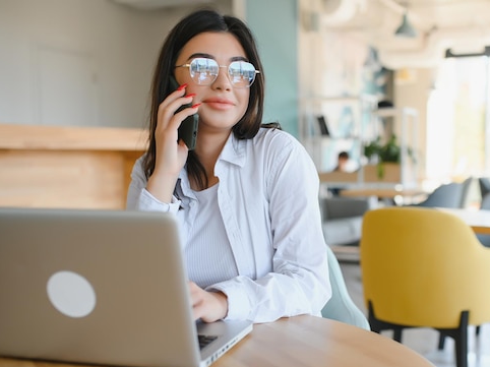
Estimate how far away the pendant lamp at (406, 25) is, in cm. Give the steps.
Endpoints: (405, 12), (405, 37)
Physical span ≈ 29.9 cm
Span in pixels = 37 − 12 = 25 px
Focal length ≈ 640 px
Depth = focal length × physical span ÷ span in pixels = 640 × 29.9 ÷ 25 = 765.4 cm
